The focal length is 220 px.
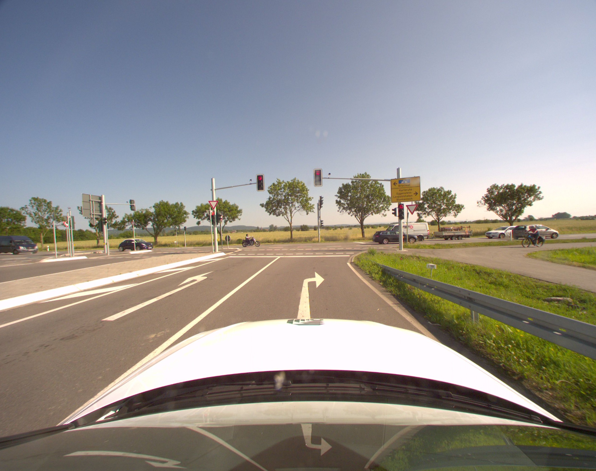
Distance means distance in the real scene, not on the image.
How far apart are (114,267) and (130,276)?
8.56 ft

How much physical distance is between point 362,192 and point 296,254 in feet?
116

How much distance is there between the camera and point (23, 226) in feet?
181

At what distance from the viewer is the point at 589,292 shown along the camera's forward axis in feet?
20.9

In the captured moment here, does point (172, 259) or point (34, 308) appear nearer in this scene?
point (34, 308)

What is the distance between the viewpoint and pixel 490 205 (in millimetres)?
43521

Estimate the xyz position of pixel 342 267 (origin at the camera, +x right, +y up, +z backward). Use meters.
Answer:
(1.74, -1.40, -9.52)

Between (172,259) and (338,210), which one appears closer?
(172,259)

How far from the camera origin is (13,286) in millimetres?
6047

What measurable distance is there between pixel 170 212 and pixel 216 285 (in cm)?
4664

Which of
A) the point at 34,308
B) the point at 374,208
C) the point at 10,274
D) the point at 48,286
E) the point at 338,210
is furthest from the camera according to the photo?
the point at 338,210

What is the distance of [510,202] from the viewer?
40696mm

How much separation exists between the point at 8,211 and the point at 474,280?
8951cm

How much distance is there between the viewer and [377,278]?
7.01 m

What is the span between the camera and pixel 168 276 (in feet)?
26.2

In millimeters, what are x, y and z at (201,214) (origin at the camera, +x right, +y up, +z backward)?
(-19338, 3619, -42676)

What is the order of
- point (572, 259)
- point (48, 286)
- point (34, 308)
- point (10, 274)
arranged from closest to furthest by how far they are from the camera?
point (34, 308) < point (48, 286) < point (10, 274) < point (572, 259)

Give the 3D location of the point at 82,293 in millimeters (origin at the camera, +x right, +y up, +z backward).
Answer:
(-5705, -1528, -5797)

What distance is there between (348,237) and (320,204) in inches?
768

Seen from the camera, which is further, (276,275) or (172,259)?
(172,259)

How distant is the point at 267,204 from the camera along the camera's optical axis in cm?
4258

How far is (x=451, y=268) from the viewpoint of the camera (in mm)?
9745

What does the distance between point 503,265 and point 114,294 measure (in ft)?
48.2
